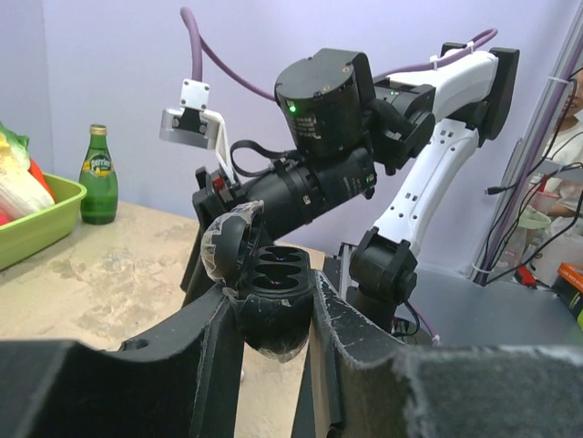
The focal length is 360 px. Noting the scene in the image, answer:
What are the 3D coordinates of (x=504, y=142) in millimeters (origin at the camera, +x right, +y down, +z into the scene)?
(403, -154, 686)

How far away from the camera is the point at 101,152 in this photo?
65.1 centimetres

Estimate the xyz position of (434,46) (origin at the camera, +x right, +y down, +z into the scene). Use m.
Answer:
(0.255, -0.323, 0.651)

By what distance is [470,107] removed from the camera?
46.9 cm

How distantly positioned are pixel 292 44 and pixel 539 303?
72.4cm

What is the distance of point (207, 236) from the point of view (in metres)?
0.11

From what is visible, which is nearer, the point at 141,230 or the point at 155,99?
the point at 141,230

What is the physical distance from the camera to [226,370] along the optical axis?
0.09 m

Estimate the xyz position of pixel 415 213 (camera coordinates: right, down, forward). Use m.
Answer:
(0.159, -0.012, 0.477)

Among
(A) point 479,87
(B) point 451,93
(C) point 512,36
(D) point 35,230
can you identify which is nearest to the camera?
(B) point 451,93

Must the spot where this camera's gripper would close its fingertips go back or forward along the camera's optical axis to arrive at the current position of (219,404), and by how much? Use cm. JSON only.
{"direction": "back", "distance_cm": 6.7}

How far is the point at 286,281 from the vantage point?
0.12 metres

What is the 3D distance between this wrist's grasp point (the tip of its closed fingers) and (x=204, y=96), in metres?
0.16

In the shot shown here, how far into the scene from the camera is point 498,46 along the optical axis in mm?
633

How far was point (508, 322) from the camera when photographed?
0.63m

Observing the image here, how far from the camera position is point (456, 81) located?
0.39 meters

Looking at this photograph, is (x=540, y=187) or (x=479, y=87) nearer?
(x=479, y=87)

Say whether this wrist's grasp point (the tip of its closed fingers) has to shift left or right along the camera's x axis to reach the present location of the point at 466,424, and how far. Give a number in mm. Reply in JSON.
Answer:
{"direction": "right", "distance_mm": 23}

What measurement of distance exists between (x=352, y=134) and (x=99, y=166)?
22.16 inches

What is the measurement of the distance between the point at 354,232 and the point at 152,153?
0.50 metres

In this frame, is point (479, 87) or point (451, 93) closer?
point (451, 93)

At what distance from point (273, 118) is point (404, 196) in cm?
37.0

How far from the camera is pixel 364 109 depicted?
0.28m

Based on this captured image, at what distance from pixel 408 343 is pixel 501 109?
0.35 m

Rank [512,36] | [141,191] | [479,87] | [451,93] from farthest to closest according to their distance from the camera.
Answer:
[141,191], [512,36], [479,87], [451,93]

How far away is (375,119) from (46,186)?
60.1cm

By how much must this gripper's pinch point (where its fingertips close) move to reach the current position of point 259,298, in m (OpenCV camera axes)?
(-0.003, -0.002, -0.046)
